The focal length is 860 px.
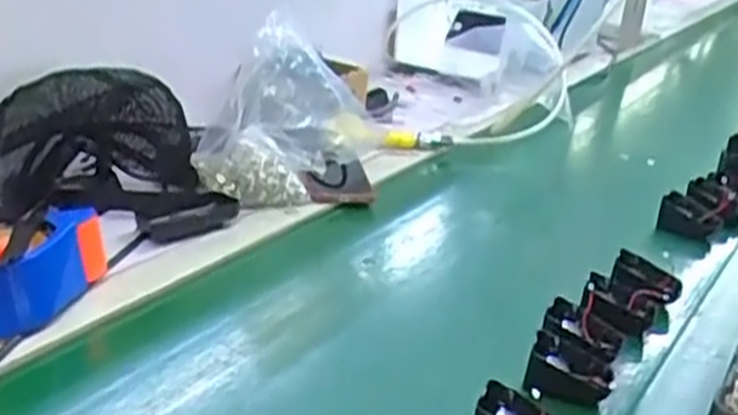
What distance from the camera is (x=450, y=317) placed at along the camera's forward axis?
106.9cm

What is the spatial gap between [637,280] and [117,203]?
0.541 meters

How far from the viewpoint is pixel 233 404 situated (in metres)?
0.645

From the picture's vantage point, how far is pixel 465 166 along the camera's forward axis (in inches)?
47.89

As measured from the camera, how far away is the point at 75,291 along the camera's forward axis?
0.736 meters

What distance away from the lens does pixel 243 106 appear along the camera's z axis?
973mm

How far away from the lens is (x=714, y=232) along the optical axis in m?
1.054

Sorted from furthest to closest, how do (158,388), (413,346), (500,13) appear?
(500,13), (413,346), (158,388)

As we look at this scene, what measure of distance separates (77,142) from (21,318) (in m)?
0.326

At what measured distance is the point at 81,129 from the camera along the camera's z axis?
991mm

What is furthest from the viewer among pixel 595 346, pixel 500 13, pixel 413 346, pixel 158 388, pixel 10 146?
pixel 500 13

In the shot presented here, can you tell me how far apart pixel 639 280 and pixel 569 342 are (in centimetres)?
16.8

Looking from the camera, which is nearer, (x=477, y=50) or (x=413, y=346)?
(x=413, y=346)

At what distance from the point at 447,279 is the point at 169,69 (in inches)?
47.08

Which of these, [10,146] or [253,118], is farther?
[253,118]

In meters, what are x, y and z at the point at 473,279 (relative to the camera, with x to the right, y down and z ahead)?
(0.129, 0.089, 1.064)

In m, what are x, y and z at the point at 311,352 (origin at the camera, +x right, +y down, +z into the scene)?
(-0.050, 0.127, 0.746)

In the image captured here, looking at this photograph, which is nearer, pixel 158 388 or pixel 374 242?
pixel 158 388

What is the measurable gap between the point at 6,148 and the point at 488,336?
0.605 meters

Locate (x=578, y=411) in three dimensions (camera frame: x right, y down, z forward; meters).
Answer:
(0.164, 0.160, 0.678)

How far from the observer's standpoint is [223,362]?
68.1cm

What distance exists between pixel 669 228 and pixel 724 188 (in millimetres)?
96

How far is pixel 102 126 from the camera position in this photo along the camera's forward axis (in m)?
0.988
